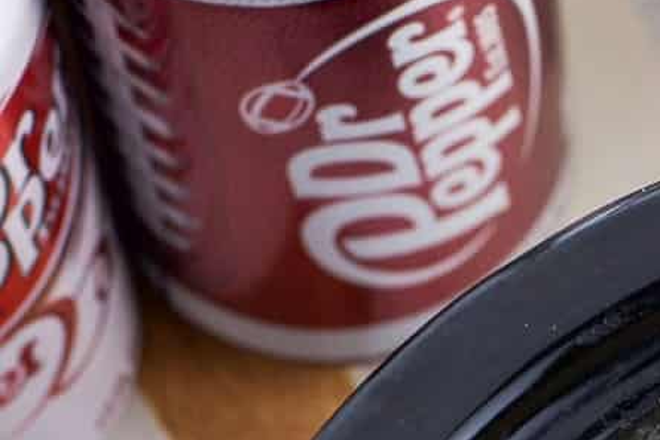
the red and white can label at x=339, y=131 breadth: 7 centimeters
the red and white can label at x=339, y=131 camera range: 66 centimeters
